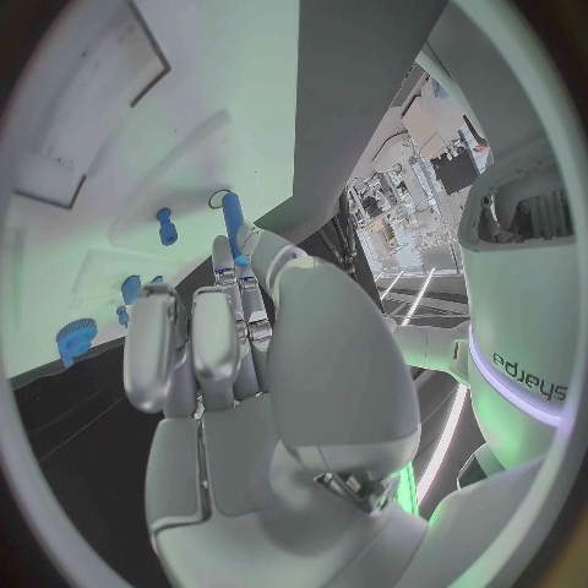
distance camera the long blue peg at (232, 223) Answer: 127 mm
How far does the camera sit from the spot at pixel (353, 131)? Answer: 162 mm
Estimate the camera's range to the spot at pixel (270, 132). Answer: 108 mm
quick q: the spot at pixel (343, 175) under 380 mm from the cam? Answer: yep
How much distance separates the camera from the spot at pixel (183, 241)? Answer: 152 mm
Say the depth of the spot at pixel (288, 226). Answer: 365 mm
checking depth order, the spot at pixel (178, 136) or the spot at pixel (164, 259) nearer the camera? Answer: the spot at pixel (178, 136)
